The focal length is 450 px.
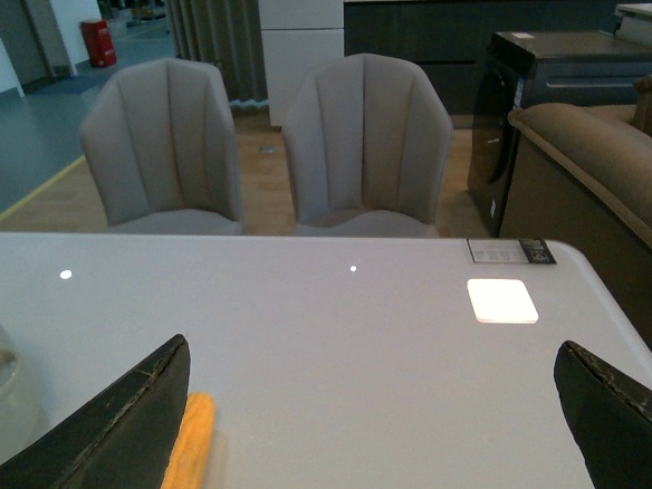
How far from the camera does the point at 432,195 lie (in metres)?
1.244

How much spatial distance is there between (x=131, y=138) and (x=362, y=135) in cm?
66.8

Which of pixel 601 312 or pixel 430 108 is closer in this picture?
pixel 601 312

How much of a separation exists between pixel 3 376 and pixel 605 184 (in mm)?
1356

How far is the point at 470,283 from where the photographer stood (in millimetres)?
700

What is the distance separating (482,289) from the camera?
68.6cm

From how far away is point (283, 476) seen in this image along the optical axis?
42.8cm

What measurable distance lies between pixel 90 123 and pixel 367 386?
109.9 cm

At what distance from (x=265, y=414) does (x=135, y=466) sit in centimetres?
44.1

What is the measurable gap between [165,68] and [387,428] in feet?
3.726

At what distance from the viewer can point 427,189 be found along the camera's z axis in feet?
4.065

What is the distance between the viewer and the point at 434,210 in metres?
1.283

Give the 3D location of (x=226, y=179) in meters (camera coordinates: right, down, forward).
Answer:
(-0.296, -0.194, 1.331)

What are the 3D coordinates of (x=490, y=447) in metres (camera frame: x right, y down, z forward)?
(0.173, 0.213, 0.456)

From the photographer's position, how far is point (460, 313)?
0.642m

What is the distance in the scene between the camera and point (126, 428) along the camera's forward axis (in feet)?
0.243

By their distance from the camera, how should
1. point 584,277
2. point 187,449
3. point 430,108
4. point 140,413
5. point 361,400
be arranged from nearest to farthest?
1. point 140,413
2. point 187,449
3. point 361,400
4. point 584,277
5. point 430,108

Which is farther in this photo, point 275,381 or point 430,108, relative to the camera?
point 430,108

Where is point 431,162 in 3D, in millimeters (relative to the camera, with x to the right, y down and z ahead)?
(283, -220, 1191)

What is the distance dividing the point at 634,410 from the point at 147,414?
0.086 m

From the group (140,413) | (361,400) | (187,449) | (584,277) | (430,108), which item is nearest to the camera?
(140,413)

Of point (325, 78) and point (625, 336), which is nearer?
point (625, 336)

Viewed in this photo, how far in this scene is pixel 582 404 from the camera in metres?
0.088
